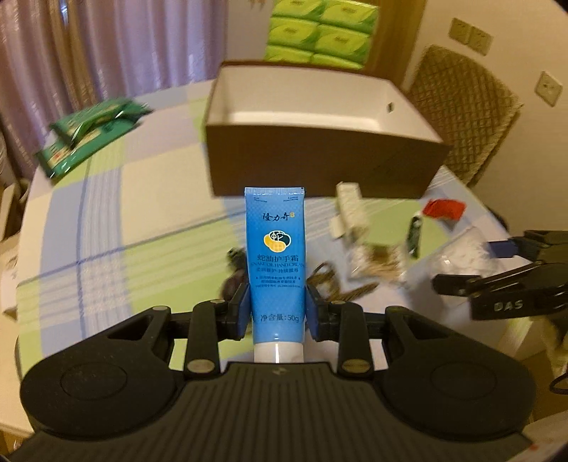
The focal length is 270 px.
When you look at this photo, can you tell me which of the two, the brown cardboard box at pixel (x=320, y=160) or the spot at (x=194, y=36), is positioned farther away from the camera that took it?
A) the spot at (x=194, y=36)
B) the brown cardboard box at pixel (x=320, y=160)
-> A) the spot at (x=194, y=36)
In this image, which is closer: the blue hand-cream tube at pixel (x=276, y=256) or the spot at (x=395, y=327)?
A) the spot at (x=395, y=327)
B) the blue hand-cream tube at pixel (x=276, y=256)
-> A) the spot at (x=395, y=327)
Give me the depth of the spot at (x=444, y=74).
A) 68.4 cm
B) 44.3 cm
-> A) 68.4 cm
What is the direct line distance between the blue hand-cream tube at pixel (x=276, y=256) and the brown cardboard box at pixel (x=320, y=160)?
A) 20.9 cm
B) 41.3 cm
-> A) 20.9 cm
